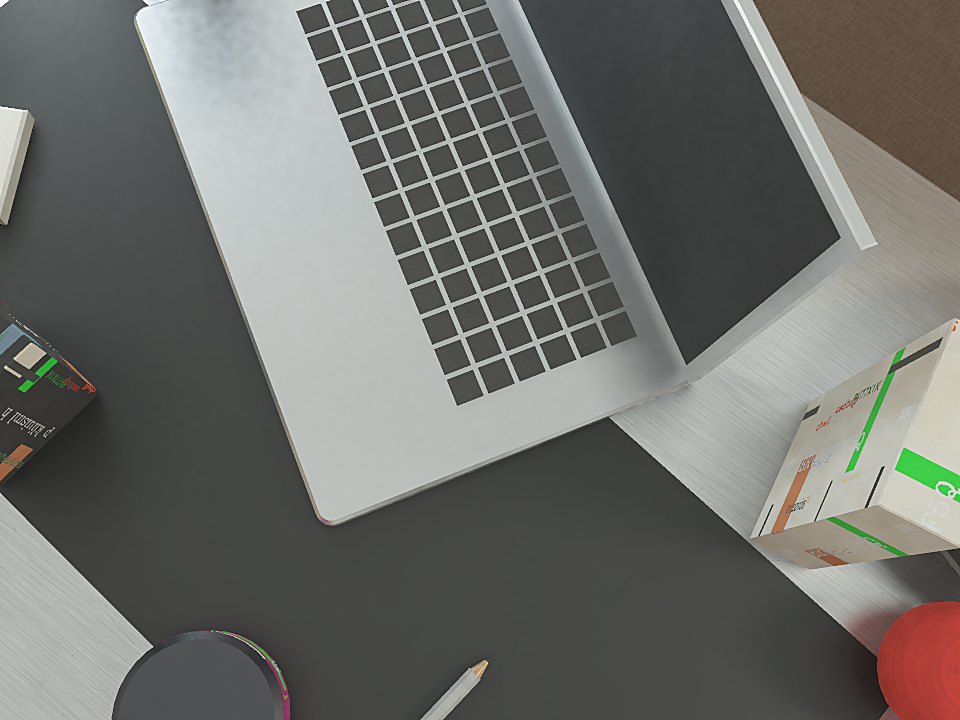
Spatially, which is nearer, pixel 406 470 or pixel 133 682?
pixel 133 682

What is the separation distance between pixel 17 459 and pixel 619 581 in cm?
33.4

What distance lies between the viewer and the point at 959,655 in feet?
1.728

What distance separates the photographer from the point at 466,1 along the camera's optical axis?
2.158 ft

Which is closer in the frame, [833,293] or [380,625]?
[380,625]

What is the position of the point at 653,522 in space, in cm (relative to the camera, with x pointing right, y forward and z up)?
(9.7, 60.0, -9.1)

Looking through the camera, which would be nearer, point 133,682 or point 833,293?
point 133,682

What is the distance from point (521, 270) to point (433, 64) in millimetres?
140

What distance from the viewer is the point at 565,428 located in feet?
1.960

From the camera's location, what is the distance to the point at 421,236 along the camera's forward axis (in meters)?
0.620

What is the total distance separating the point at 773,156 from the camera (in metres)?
0.448

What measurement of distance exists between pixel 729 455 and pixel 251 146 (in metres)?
0.331

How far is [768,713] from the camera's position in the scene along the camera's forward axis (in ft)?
1.896

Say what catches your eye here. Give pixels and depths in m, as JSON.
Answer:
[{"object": "box", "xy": [874, 463], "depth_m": 0.460}]

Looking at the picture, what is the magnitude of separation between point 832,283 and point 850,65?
0.276 meters

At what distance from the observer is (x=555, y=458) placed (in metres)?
0.605

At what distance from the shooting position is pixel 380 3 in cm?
65.4

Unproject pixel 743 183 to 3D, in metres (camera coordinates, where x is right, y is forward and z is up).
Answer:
(0.118, 0.478, 0.079)
